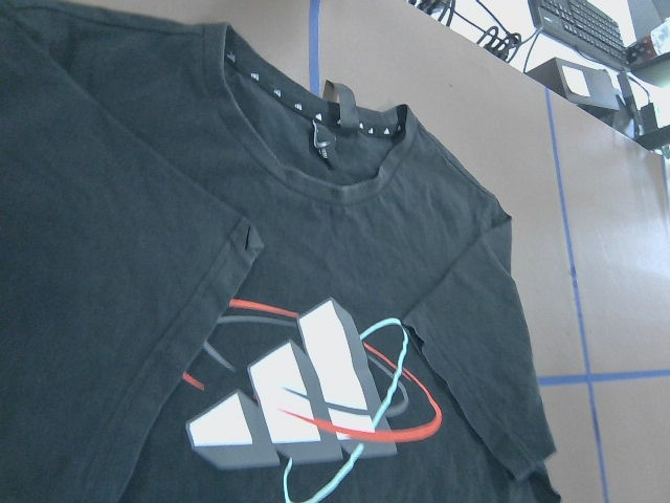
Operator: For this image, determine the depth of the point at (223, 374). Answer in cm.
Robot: 30.6 cm.
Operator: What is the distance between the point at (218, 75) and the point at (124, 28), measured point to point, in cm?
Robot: 6.4 cm.
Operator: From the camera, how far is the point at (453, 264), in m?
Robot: 0.464 m.
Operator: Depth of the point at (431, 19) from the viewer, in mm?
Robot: 543 mm.
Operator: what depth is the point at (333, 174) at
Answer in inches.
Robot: 15.6 in.
